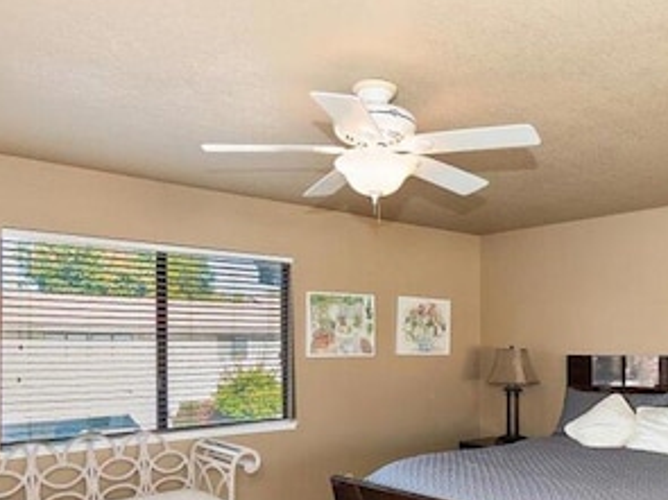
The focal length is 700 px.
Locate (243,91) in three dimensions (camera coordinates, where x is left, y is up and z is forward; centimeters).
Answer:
(35, 63, 307)

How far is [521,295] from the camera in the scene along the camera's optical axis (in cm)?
604

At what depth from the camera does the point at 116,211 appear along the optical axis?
4572 mm

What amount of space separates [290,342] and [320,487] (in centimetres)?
113

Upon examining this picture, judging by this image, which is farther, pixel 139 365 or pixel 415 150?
pixel 139 365

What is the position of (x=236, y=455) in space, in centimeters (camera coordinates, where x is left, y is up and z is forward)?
(59, -127, 431)

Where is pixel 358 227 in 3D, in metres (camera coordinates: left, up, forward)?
(-0.22, 0.16, 5.62)

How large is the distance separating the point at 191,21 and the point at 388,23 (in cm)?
64

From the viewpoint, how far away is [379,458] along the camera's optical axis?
5.53m

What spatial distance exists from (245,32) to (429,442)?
13.9 feet

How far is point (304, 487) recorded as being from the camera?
16.7 ft

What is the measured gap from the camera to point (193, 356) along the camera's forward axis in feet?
15.9

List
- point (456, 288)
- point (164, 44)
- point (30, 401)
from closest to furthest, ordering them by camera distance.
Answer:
point (164, 44) → point (30, 401) → point (456, 288)

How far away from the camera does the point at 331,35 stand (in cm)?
251

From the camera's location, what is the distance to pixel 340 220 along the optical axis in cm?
551

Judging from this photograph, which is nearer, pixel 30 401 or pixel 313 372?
pixel 30 401

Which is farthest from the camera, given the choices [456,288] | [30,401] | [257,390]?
[456,288]

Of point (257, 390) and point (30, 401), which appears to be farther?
point (257, 390)

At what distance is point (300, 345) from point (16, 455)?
193 centimetres

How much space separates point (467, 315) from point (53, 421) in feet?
11.5

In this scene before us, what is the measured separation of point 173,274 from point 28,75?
1977 mm

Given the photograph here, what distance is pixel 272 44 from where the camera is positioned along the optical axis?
2.61m

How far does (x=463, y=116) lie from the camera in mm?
3243
